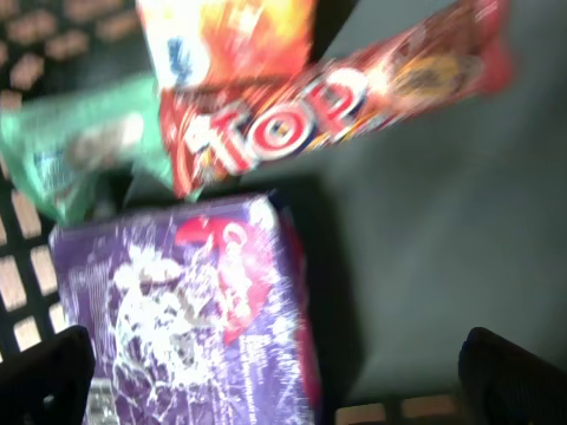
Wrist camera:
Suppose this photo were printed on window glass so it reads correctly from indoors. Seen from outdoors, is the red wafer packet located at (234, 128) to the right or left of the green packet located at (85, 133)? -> left
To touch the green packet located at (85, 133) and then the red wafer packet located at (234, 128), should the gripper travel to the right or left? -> right
